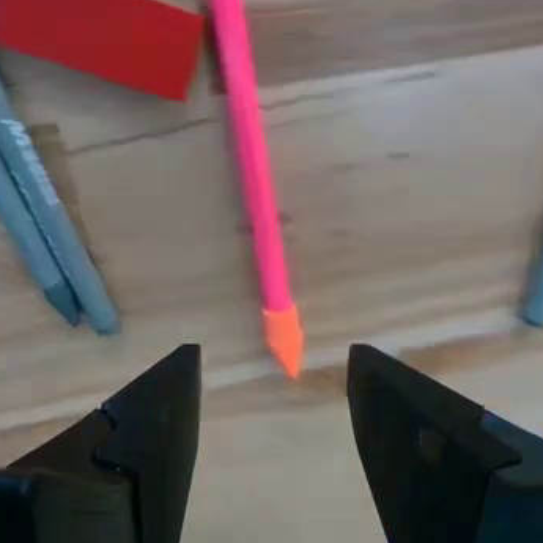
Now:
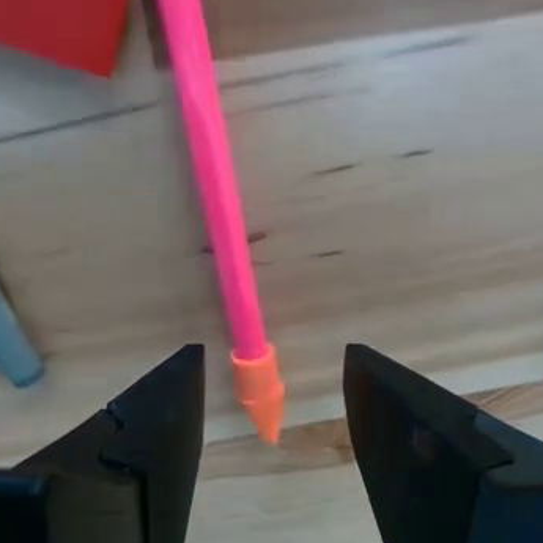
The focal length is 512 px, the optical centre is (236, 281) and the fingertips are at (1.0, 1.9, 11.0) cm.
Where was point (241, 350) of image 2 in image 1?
[271, 304]
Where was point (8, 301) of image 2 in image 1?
[97, 269]
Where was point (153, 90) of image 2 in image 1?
[211, 109]
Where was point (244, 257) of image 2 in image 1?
[278, 234]
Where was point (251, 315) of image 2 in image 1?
[278, 278]
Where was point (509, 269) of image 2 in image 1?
[471, 244]
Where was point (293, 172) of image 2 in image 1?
[313, 171]
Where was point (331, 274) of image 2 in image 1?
[340, 248]
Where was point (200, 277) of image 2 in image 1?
[242, 251]
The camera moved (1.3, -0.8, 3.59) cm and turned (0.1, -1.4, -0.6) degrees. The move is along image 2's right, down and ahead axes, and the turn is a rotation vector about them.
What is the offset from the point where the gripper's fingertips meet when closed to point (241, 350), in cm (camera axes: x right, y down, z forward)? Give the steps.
Match in image 1: (271, 304)
Lens distortion: small
With the camera's turn undone = (271, 304) rotated by (-0.1, 1.4, 0.6) degrees = (283, 305)
Shift in y = 305 - 350 = -45 px
Pixels from centre = 305 - 281 = 24 px
Depth = (focal length · move down - pixels from centre · move ahead) / shift = (512 · (-0.8) - 24 · 3.59) / (-45) = (-409.6 - 86.16) / (-45) = -495.76 / (-45) = 11.0 cm
Right of the camera = (x - centre x) · depth / focal length = (241 - 236) · 11.0 / 512 = 0.1 cm
Down from the camera = (y - centre y) · depth / focal length = (350 - 281) · 11.0 / 512 = 1.5 cm
Offset = (right, down, depth) - fingertips = (0.1, 1.5, 11.0) - (1.0, 1.9, 11.0) = (-0.9, -0.4, 0.0) cm
If I closed now, would that point be between the fingertips? yes
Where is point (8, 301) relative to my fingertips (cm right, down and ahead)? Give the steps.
Match in image 1: (97, 269)
Lens distortion: small
With the camera's turn undone = (97, 269) rotated by (-0.1, 1.4, 0.6) degrees = (110, 269)
Shift in x = 110 - 8 = 102 px
Pixels from centre = 110 - 236 = -126 px
Depth = (focal length · move right - pixels from centre · move ahead) / shift = (512 · 1.3 - (-126) · 3.59) / 102 = (665.6 - (-452.34)) / 102 = 1117.94 / 102 = 11.0 cm
Right of the camera = (x - centre x) · depth / focal length = (8 - 236) · 11.0 / 512 = -4.9 cm
Down from the camera = (y - centre y) · depth / focal length = (301 - 281) · 11.0 / 512 = 0.4 cm
Offset = (right, down, depth) - fingertips = (-4.9, 0.4, 11.0) - (1.0, 1.9, 11.0) = (-5.9, -1.5, 0.0) cm
If I closed now, would that point be between the fingertips? no
